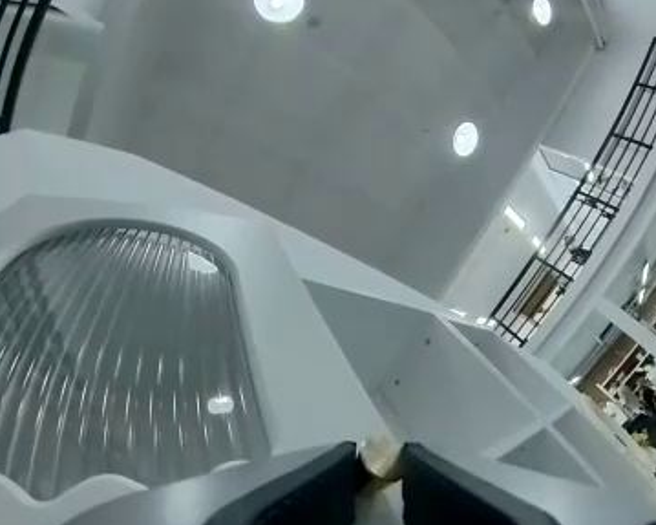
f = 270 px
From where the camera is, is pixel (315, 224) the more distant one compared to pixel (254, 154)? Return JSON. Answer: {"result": true}
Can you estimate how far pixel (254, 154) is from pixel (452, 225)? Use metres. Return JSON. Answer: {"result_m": 4.16}
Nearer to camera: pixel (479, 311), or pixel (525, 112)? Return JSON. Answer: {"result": "pixel (525, 112)"}
